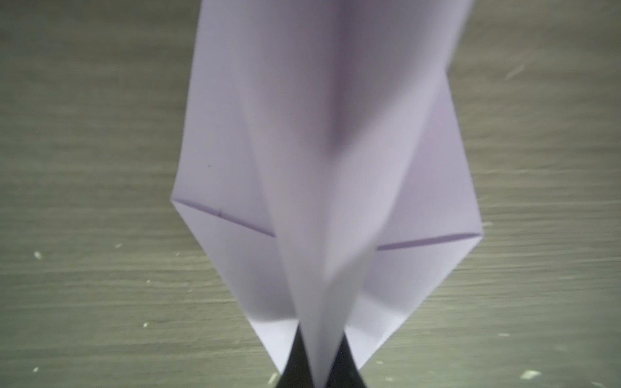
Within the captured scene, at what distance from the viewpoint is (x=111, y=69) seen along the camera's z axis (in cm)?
8.6

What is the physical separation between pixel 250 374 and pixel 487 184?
17.1 cm

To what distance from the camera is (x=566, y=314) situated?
0.469 ft

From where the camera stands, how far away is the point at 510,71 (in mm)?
93

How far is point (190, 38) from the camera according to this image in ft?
0.28

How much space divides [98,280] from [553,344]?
11.11 inches

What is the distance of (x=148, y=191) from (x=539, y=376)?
27.9 centimetres

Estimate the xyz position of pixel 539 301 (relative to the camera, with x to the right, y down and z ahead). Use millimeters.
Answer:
(145, 63, 138)

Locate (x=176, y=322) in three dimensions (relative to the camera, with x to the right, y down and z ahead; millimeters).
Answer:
(-74, 66, 127)

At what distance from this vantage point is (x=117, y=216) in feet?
0.34

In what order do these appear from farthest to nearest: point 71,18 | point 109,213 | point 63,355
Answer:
1. point 63,355
2. point 109,213
3. point 71,18

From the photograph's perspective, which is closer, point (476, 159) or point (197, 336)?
point (476, 159)

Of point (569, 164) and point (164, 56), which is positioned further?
point (569, 164)

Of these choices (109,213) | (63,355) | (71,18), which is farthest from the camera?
(63,355)

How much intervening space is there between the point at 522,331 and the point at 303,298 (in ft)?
0.53

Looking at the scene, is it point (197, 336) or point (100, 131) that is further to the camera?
point (197, 336)

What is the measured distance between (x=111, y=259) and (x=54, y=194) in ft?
0.12

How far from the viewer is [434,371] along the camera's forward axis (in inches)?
5.99

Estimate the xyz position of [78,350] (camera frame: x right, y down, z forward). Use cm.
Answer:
(-12.8, 8.0, 12.9)

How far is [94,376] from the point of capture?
0.14m

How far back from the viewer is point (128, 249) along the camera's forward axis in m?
0.11

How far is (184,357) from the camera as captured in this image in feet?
0.44

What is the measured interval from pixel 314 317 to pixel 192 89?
0.09m
